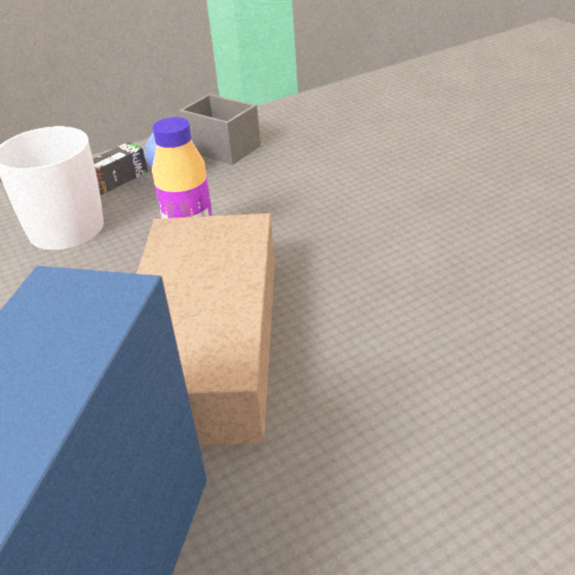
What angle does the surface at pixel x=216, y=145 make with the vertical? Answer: About 0 degrees
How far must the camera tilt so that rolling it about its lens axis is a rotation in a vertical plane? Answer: About 38 degrees
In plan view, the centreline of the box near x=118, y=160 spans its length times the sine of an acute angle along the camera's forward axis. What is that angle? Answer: About 47 degrees
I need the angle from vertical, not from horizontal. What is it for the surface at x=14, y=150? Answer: About 1 degree
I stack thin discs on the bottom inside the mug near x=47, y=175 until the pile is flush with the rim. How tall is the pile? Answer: About 86 mm
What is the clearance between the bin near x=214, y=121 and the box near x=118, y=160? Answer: About 57 mm
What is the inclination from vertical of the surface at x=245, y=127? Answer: About 0 degrees
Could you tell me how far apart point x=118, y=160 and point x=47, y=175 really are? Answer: About 134 mm
